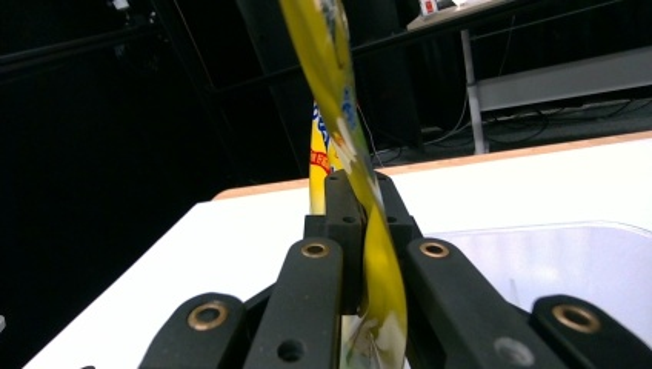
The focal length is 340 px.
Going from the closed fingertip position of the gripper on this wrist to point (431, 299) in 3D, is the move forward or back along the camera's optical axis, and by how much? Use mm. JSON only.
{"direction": "back", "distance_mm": 52}

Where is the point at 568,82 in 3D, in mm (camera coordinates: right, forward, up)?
(1028, 1404, 432)

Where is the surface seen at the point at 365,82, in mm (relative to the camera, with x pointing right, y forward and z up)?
(223, 1871, 571)

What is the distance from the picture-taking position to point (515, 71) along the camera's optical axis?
62.84 inches

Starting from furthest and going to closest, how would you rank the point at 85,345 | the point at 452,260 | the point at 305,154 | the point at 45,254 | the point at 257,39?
the point at 305,154 > the point at 257,39 > the point at 45,254 > the point at 85,345 > the point at 452,260

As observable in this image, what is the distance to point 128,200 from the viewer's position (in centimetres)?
123.1

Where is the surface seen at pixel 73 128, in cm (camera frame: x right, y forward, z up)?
(-82.7, 108.7, 18.3)

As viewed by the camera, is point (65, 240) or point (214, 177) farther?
point (214, 177)

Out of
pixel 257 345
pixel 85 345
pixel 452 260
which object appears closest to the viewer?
pixel 257 345

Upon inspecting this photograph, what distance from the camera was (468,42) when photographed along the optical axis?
140.9 cm

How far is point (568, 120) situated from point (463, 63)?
2.158 ft

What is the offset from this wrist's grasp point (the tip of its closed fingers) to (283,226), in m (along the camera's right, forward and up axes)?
(-0.066, 0.344, -0.052)

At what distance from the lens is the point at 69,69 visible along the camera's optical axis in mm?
1088

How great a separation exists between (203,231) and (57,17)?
1028 millimetres

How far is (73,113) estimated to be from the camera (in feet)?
3.578

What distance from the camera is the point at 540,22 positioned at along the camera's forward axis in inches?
57.45

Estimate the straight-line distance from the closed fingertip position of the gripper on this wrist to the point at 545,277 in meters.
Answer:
0.157

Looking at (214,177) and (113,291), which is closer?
(113,291)

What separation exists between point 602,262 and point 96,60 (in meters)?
1.454

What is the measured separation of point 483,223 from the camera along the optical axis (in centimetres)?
33.1

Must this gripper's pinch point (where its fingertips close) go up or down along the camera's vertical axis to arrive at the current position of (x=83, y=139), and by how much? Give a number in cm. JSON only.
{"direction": "up", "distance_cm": 15.8}

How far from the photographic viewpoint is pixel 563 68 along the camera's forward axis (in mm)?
1384

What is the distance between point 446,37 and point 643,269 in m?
1.805

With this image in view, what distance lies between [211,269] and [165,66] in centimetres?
127.2

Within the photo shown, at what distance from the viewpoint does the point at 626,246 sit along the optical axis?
0.167m

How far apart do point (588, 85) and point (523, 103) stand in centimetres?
23.7

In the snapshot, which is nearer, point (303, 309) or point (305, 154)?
point (303, 309)
